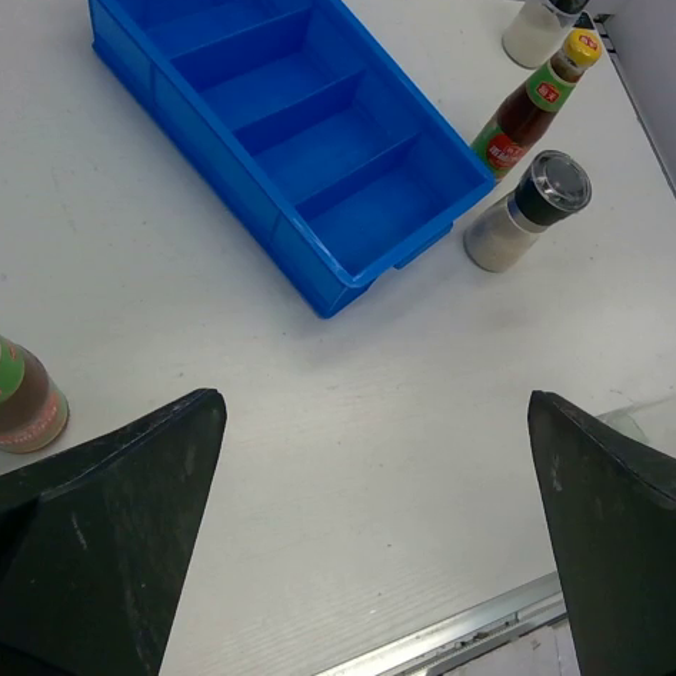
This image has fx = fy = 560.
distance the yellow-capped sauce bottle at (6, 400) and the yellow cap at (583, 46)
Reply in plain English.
Approximately 19.5 in.
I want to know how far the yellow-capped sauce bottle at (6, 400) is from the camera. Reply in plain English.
The depth is 11.5 in.
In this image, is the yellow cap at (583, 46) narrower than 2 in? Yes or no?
Yes.
